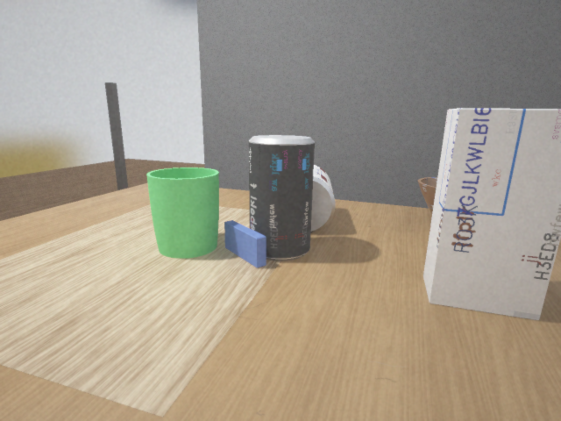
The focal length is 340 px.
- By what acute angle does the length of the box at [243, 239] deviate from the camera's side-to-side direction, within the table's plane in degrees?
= 52
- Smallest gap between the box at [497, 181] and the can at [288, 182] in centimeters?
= 11.3
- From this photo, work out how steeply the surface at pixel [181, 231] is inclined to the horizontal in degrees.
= 86
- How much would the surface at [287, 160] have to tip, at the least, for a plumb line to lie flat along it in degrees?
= 0
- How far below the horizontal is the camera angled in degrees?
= 16
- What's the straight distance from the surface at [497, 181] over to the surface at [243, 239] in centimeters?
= 22.1
